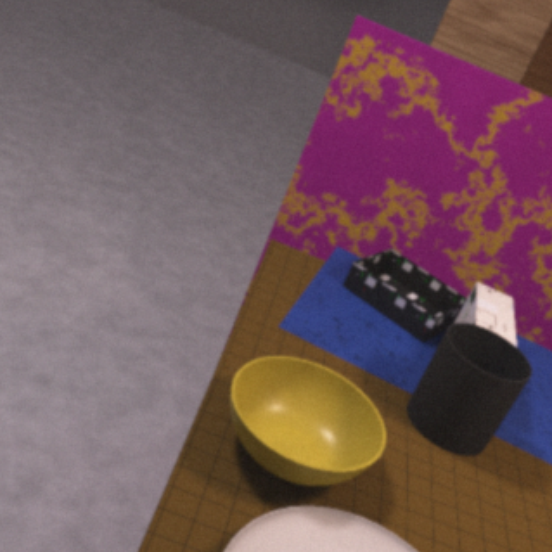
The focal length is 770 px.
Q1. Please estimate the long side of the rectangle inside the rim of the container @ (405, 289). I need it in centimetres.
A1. 15.2

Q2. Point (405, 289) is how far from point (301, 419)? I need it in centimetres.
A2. 45.3

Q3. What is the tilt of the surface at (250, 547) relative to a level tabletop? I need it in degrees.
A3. 26

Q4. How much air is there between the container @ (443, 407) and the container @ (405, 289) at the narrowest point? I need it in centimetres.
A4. 12.4

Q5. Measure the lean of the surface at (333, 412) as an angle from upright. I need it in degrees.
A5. 38

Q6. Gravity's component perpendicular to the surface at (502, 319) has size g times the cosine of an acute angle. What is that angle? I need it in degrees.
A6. 0

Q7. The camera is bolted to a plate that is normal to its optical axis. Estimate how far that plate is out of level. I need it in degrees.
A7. 62

